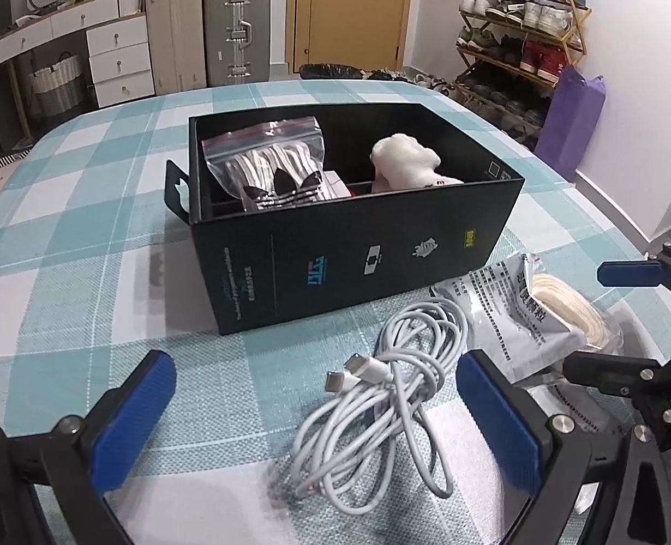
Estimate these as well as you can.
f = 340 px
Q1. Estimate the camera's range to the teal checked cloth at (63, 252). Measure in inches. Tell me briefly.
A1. The depth is 7.3 inches.

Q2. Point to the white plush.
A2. (406, 162)

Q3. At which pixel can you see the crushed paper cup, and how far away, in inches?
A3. This image doesn't seem to have a crushed paper cup in it.

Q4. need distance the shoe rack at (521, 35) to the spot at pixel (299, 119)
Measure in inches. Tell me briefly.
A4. 65.5 inches or so.

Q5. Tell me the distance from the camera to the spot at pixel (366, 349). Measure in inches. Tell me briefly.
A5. Close to 6.7 inches.

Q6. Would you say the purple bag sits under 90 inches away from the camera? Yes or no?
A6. Yes.

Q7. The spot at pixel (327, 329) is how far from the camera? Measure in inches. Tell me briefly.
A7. I'd estimate 6.9 inches.

